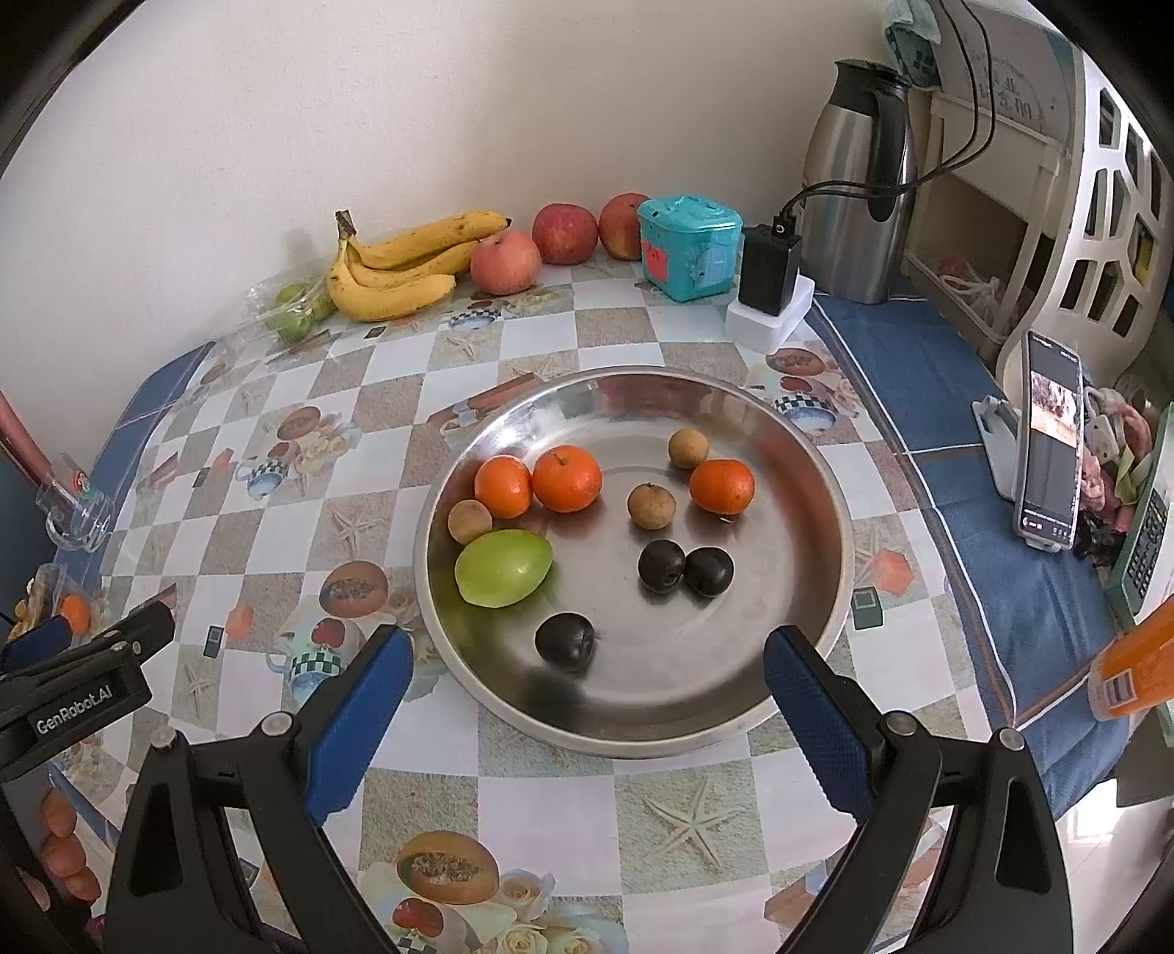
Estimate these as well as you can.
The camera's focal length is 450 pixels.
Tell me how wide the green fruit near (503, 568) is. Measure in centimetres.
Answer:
5.2 cm
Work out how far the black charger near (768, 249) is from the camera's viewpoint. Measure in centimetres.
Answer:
27.8 cm
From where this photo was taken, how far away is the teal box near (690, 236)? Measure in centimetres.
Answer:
32.9 cm
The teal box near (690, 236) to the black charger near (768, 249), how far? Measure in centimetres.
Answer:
7.9 cm
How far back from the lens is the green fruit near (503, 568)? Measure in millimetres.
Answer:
221 mm
